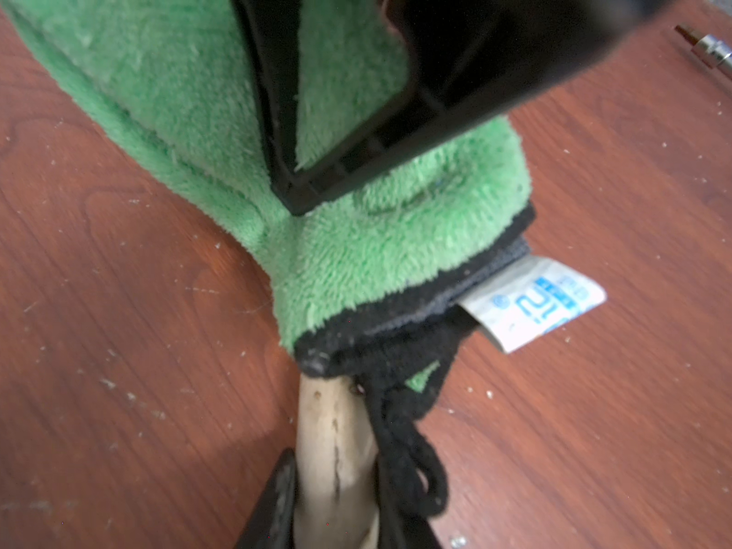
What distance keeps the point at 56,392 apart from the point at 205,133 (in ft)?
0.292

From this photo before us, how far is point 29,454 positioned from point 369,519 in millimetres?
100

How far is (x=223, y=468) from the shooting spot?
0.090 meters

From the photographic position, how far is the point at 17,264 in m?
0.097

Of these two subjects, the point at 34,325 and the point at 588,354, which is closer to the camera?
the point at 34,325

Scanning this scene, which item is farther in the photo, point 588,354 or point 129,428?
point 588,354

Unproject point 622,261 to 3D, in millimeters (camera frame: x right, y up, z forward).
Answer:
(123, 5, 162)

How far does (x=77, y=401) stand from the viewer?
0.287 ft

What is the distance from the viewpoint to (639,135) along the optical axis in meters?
0.202

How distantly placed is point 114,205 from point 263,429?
0.323 feet

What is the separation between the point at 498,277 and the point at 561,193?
0.122 metres

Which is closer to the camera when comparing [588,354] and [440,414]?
[440,414]

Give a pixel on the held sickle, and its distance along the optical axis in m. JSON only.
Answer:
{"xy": [333, 451], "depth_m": 0.078}

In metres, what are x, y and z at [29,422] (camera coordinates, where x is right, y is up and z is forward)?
(-0.102, -0.042, 0.083)

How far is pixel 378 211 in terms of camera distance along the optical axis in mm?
73

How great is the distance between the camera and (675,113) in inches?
8.62

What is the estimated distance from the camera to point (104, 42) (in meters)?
0.064

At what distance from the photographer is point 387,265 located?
0.226 ft
